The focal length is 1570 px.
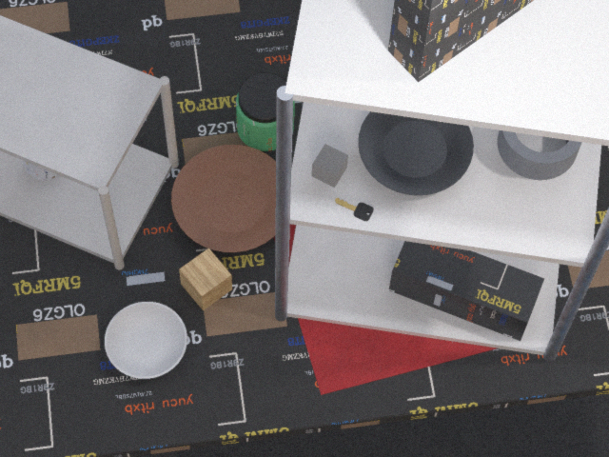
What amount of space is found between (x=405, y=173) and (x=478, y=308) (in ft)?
1.000

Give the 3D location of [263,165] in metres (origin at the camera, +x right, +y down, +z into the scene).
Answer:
(-0.063, -0.097, 2.413)

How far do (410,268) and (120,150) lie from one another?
0.451 metres

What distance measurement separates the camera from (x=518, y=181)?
2053mm

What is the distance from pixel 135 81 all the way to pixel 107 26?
1.191 ft

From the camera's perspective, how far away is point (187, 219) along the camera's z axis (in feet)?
7.782

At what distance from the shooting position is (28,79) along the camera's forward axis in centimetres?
219.7

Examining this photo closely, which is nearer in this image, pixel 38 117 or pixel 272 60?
pixel 38 117

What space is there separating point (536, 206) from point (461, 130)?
0.456 feet

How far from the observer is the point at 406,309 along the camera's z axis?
2318 mm

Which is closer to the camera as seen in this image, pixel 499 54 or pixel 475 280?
pixel 499 54

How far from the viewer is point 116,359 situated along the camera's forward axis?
2271 mm

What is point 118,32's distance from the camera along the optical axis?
252.7 cm

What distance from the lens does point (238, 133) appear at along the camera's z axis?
2.445m

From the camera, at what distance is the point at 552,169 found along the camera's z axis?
6.662 feet

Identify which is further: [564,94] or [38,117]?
[38,117]

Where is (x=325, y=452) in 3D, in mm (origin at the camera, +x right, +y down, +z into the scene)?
(43, 455, 3194)
